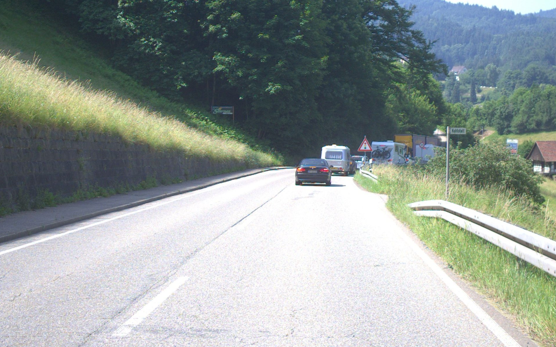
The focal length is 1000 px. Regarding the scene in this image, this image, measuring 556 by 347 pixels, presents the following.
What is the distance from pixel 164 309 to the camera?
9.90m

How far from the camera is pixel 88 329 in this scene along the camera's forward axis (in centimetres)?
879

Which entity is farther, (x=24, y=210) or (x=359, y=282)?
(x=24, y=210)

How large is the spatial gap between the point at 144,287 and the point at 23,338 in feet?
10.4

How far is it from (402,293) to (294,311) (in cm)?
184

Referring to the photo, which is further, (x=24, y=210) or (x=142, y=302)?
(x=24, y=210)

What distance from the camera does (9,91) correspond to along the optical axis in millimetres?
22679

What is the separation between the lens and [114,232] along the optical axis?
63.8ft

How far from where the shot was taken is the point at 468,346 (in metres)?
8.21

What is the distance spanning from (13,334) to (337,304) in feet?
11.6

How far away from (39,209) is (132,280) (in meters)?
12.1

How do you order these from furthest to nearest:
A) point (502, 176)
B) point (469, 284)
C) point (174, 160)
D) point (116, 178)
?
1. point (502, 176)
2. point (174, 160)
3. point (116, 178)
4. point (469, 284)

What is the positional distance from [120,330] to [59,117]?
18913mm

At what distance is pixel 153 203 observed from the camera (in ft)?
99.5

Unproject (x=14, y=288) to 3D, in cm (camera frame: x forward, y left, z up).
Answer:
(1140, 300, -130)

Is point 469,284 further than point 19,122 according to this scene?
No

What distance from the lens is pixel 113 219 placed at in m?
23.0

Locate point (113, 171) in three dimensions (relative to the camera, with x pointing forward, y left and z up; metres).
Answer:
(32.35, 5.31, 0.06)

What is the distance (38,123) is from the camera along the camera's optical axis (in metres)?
24.6

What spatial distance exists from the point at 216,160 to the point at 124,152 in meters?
25.4

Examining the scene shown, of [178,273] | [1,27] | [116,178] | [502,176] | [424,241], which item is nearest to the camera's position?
[178,273]

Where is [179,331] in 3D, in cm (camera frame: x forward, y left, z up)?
(871, 86, -137)

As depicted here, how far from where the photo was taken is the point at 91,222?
22312 mm
